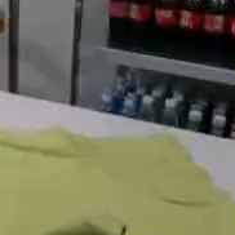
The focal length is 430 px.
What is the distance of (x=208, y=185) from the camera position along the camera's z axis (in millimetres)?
423

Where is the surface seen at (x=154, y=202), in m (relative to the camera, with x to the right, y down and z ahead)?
(0.034, 0.079, 0.393)

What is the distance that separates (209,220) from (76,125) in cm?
24.2

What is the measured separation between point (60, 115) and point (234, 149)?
23.1 centimetres

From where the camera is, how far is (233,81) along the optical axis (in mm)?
1239

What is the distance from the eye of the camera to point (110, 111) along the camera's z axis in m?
1.412

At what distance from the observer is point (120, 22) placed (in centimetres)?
135.4

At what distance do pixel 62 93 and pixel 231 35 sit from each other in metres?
1.067

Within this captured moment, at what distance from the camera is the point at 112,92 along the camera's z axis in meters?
1.474

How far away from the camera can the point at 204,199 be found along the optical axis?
15.69 inches

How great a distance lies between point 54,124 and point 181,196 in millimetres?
212

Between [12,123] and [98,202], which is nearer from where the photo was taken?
[98,202]

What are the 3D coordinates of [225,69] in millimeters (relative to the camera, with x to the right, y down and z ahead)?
(302, -133, 1229)

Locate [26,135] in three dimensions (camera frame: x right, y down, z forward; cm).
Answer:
(-10.8, 2.1, 50.3)

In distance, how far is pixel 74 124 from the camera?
555 mm

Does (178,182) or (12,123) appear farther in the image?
(12,123)

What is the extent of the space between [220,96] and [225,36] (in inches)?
10.96

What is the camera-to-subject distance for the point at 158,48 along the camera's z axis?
4.361 feet

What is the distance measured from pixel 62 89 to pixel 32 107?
1.520 m

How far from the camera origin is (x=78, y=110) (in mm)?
608
